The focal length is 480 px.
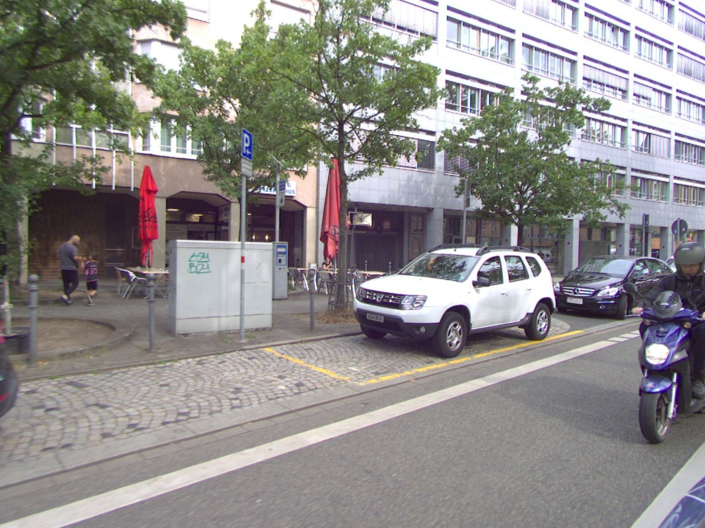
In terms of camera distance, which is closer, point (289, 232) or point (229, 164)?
point (229, 164)

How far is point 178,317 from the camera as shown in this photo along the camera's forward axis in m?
7.49

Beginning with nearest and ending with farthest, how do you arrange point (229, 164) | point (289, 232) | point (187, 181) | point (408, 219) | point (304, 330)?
point (304, 330) < point (229, 164) < point (187, 181) < point (289, 232) < point (408, 219)

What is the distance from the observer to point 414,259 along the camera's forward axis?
29.3ft

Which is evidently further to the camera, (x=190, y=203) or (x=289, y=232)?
(x=289, y=232)

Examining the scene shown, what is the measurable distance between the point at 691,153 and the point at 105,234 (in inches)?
1694

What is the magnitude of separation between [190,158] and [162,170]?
120 cm

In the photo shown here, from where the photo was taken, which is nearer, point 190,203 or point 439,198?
point 190,203

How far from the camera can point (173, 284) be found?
7.69 metres

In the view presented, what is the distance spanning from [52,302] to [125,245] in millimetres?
8902

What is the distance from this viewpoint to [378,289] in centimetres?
761

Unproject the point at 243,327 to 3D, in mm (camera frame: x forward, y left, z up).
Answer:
(8113, 1877, -1053)

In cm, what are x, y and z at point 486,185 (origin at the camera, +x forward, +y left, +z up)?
(2060, -558, 318)

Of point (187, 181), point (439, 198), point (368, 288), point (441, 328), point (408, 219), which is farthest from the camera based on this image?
point (408, 219)

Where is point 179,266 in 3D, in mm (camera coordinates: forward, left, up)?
(7466, 2771, -38)

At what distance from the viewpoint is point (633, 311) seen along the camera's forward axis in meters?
4.75

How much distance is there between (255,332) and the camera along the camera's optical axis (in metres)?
7.98

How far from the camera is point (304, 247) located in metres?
21.6

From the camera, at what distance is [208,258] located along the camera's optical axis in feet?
25.3

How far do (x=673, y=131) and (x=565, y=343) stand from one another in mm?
37564

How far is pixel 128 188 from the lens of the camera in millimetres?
18343

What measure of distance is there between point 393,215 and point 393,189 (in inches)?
187

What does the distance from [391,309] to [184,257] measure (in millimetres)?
3365
